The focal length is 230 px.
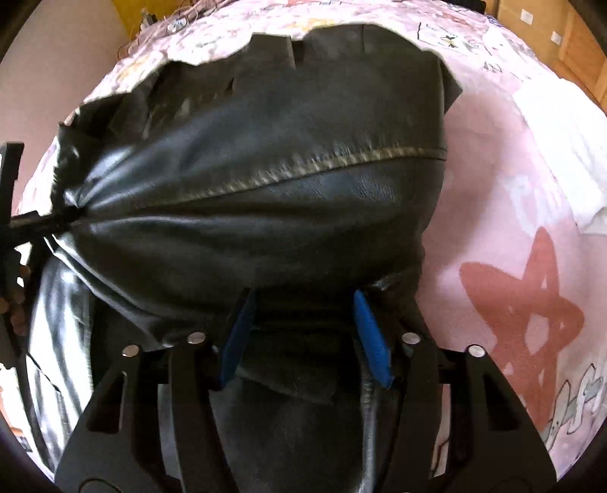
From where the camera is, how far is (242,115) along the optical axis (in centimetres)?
11.8

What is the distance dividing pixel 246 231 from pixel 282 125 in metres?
0.058

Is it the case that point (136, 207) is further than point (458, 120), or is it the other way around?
point (458, 120)

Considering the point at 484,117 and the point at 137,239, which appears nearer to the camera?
the point at 137,239

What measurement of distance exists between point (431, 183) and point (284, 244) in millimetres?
79

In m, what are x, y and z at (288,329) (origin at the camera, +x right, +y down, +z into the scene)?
(-0.008, 0.049, 0.118)

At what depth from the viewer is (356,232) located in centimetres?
10.8

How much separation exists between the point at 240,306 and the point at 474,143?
22.0cm

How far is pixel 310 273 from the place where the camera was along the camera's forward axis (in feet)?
0.371

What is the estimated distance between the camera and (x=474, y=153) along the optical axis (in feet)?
0.502

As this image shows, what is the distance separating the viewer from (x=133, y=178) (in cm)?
13.5

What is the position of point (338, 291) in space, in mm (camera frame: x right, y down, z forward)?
(17, 27, 114)

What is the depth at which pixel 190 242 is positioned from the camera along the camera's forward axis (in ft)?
0.397

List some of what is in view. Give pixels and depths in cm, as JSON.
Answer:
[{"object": "pink patterned bedspread", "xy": [493, 212], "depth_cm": 13.4}]

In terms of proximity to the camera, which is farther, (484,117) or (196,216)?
(484,117)

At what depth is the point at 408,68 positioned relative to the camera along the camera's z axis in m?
0.103

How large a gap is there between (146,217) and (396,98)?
0.527ft

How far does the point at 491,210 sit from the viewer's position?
13.5 centimetres
